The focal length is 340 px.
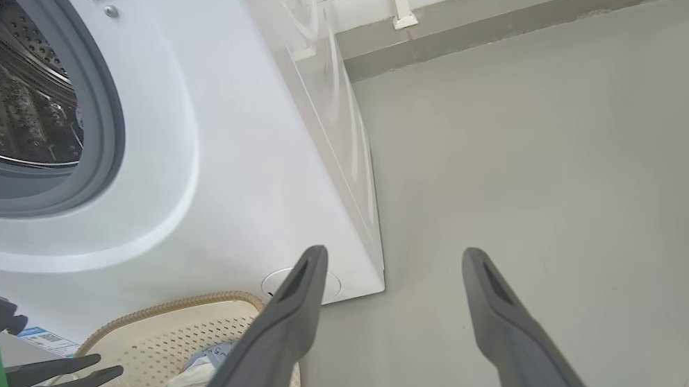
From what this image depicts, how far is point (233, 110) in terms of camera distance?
28.2cm

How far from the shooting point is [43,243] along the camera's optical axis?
16.36 inches

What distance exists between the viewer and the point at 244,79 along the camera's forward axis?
0.27 metres

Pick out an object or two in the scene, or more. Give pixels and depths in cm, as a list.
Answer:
- washing machine [239, 124]: 29.1 cm

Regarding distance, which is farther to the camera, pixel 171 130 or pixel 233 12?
pixel 171 130

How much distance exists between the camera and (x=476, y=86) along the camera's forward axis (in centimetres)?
79.0

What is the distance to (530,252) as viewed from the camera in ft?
1.51

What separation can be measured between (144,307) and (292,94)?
14.99 inches

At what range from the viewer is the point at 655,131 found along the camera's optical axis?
52.3cm

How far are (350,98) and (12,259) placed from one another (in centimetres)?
49.3

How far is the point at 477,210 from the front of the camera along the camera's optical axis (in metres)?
0.54

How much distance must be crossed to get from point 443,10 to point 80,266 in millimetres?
1026

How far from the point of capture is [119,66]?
27.6cm

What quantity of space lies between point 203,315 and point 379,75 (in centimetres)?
77.3

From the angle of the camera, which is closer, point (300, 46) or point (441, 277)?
point (300, 46)

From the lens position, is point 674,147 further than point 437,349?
Yes

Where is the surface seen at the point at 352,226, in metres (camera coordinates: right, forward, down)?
(0.009, 0.386, 0.037)

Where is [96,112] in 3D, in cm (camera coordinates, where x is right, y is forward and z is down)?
(-19.9, 29.9, -6.6)
